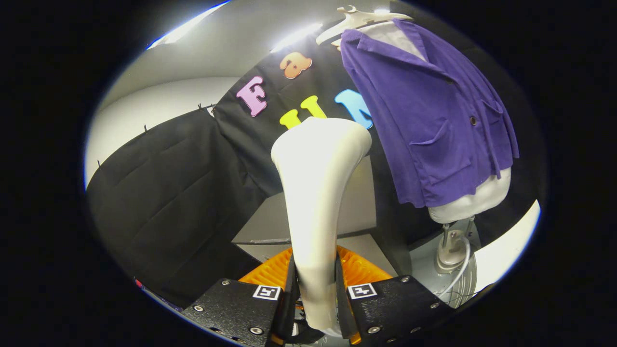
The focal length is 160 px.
From the look of it, the point at (419, 160) is 34.1 centimetres from the camera.
From the viewpoint of this photo, the cream-white garment steamer at pixel (315, 193) is 11.1 centimetres away.
Looking through the camera, the point at (426, 213) is about 86.4 centimetres away.
The Euclidean distance from the point at (279, 84) to the cream-white garment steamer at pixel (315, 193) measures 109.6 centimetres.
The depth at the point at (230, 200) is 101.5 centimetres.
The camera's distance to the point at (432, 157) comes out to 31.7 centimetres.
Measured from the camera, the point at (223, 179) sits behind the point at (301, 65) by 25.5 centimetres.
